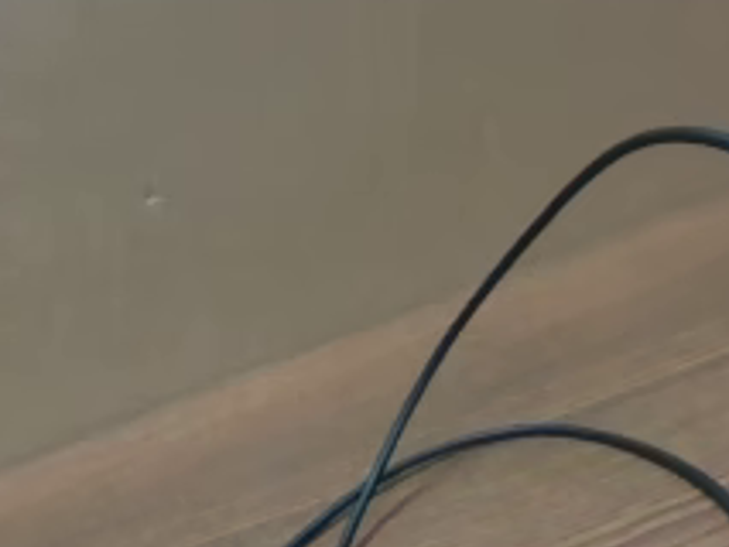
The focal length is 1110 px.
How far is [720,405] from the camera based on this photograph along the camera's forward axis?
47.2cm

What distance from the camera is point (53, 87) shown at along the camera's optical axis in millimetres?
581

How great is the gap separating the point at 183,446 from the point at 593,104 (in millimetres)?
297

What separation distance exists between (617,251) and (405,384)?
0.513 feet

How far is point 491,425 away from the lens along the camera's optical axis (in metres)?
0.512

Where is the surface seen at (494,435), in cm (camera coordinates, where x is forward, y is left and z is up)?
(49.9, -5.6, -7.3)

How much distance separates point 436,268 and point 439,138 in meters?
0.075

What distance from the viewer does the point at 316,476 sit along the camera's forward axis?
516 mm

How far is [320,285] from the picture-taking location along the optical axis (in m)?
0.645

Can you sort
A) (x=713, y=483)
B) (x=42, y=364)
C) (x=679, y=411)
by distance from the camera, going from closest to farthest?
(x=713, y=483), (x=679, y=411), (x=42, y=364)

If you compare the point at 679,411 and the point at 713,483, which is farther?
the point at 679,411

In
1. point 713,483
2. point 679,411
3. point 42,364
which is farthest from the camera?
point 42,364

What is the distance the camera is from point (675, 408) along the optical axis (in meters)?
0.478

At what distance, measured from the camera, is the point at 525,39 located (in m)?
0.632

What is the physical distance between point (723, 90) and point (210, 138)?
29.1 centimetres

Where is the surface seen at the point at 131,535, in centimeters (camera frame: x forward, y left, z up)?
(51.6, 11.2, -12.6)

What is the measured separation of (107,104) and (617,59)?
281mm

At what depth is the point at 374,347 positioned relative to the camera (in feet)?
2.072

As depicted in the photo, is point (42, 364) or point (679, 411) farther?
point (42, 364)

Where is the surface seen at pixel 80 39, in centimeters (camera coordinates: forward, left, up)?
(57.8, 14.8, 12.1)

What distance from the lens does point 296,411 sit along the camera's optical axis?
0.584 metres

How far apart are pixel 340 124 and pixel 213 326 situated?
133 mm
